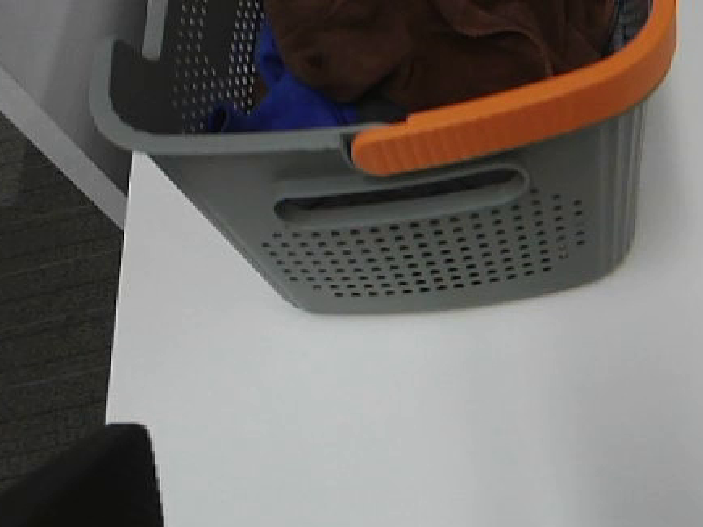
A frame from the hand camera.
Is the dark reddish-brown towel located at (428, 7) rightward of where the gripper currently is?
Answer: No.
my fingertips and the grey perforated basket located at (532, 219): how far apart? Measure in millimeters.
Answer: 289 mm.
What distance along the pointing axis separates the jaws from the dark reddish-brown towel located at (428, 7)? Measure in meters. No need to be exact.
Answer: 0.41 m.
